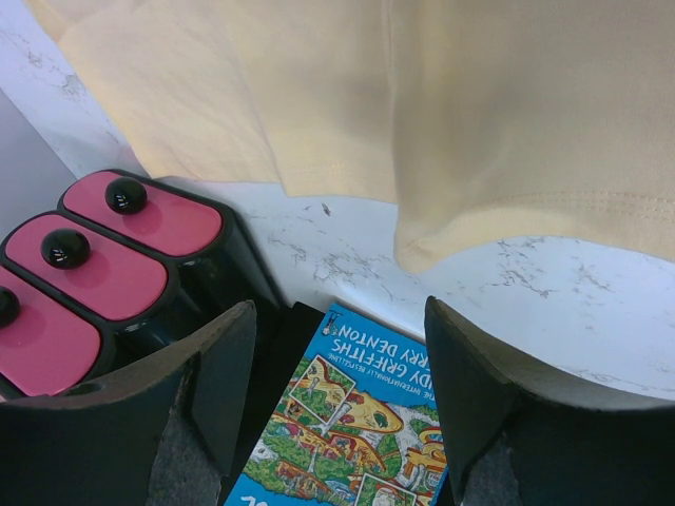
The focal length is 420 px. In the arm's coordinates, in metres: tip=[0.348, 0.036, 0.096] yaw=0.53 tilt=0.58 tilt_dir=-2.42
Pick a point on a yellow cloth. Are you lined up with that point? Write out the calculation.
Yellow cloth: at (502, 118)
Where the gripper would land: (437, 169)
Error right in the picture ≈ 0.018 m
Error up in the picture ≈ 0.036 m
Picture right, in the arm's axes = (cos(yaw), sin(yaw)) = (cos(0.53), sin(0.53)) = (0.863, 0.506)
Picture up, in the arm's axes = (-sin(yaw), cos(yaw)) = (-0.506, 0.863)
Move = error right × picture right + error up × picture up = 0.018 × (0.863, 0.506) + 0.036 × (-0.506, 0.863) = (-0.003, 0.040) m
Target = tip + move = (0.348, 0.036) + (-0.003, 0.040) = (0.345, 0.076) m
Distance to move = √((-0.003)² + 0.040²) = 0.040 m
Lined up (within 0.02 m)? 0.040 ≥ 0.02, so no
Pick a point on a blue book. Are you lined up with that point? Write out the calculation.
Blue book: at (350, 438)
Where the gripper would land: (437, 169)
Error right in the picture ≈ 0.011 m (as if seen from straight overhead; perspective puts the point's pixel left of the landing spot)
Error up in the picture ≈ -0.192 m
Picture right, in the arm's axes = (cos(yaw), sin(yaw)) = (cos(0.53), sin(0.53)) = (0.863, 0.506)
Picture up, in the arm's axes = (-sin(yaw), cos(yaw)) = (-0.506, 0.863)
Move = error right × picture right + error up × picture up = 0.011 × (0.863, 0.506) + (-0.192) × (-0.506, 0.863) = (0.107, -0.160) m
Target = tip + move = (0.348, 0.036) + (0.107, -0.160) = (0.455, -0.124) m
Distance to move = √(0.107² + (-0.160)²) = 0.192 m
Lined up (within 0.02 m)? 0.192 ≥ 0.02, so no
